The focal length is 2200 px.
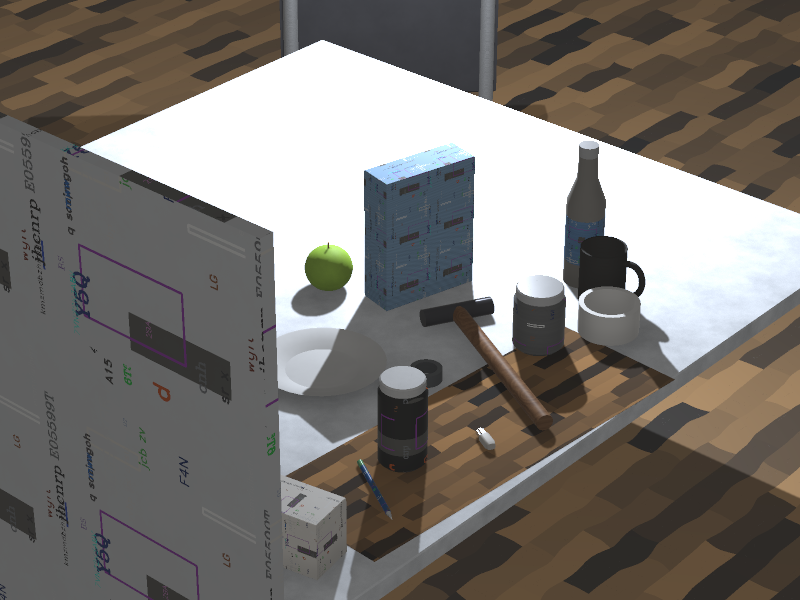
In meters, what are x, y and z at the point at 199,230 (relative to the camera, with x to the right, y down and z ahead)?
(-0.217, -0.075, 2.387)

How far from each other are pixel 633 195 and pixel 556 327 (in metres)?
0.531

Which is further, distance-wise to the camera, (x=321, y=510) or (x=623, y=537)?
(x=623, y=537)

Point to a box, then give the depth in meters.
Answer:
(418,225), 3.282 meters

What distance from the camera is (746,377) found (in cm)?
442.9

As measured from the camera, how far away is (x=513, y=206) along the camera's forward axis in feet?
11.849

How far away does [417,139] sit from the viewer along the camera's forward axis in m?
3.825

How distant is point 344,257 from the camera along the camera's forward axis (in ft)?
10.970

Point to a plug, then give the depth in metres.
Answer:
(485, 439), 2.999 metres

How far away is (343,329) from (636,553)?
94.1 centimetres

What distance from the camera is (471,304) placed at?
3.288 m

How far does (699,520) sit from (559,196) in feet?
2.412

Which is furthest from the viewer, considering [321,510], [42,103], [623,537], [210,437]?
[42,103]

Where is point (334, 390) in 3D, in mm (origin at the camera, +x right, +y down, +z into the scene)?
(-92, 128, 3107)

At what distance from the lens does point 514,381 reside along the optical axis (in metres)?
3.104

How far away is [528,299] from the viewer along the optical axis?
10.378 ft

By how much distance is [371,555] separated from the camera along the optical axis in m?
2.794

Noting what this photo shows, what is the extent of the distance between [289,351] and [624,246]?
0.534 m

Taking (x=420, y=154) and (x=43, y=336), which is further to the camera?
(x=420, y=154)
